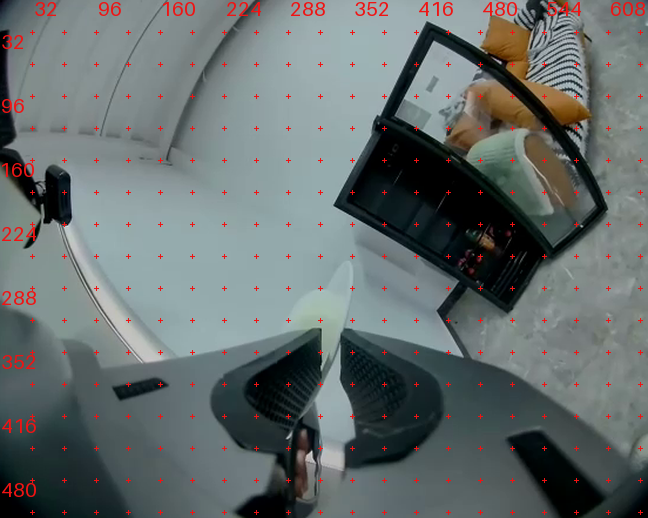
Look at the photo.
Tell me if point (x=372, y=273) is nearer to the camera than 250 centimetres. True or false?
true
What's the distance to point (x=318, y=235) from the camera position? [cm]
112.6 centimetres
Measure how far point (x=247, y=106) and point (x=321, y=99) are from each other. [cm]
55.9 centimetres
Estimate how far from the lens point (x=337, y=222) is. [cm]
108.0 centimetres
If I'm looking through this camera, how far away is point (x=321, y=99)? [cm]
87.4 centimetres
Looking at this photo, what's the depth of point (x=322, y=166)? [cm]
100.1 centimetres
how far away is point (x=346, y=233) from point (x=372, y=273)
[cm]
30.5 centimetres
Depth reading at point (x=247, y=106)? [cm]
97.1 centimetres
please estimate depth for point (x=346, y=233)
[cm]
108.4 centimetres
